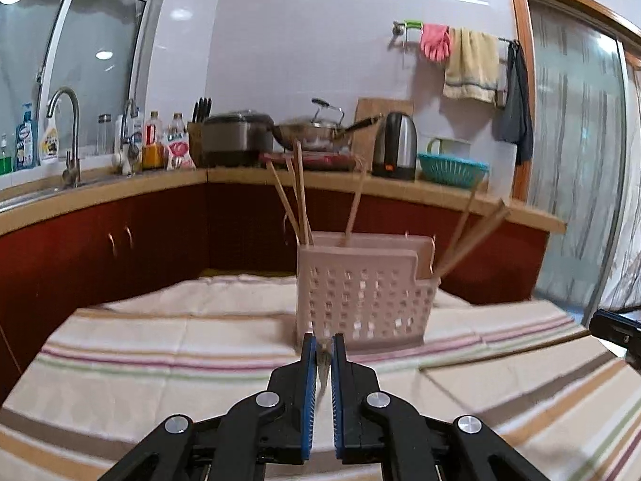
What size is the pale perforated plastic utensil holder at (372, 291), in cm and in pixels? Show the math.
True span ≈ 15.4 cm
Opposite edges: (365, 351), (369, 234)
Apparent span = √((369 - 365)² + (351 - 234)²) = 117 px
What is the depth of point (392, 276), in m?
0.335
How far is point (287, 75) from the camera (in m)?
1.241
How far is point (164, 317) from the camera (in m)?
0.408
